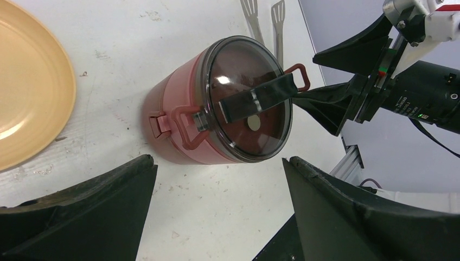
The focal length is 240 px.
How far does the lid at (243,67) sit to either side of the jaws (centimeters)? Around 2 centimeters right.
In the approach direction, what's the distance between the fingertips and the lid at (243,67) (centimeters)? That'd be 14 centimeters.
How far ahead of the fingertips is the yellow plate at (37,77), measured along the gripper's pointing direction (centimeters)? 15 centimeters from the fingertips.
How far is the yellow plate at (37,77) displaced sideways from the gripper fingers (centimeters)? Looks like 23 centimeters left.
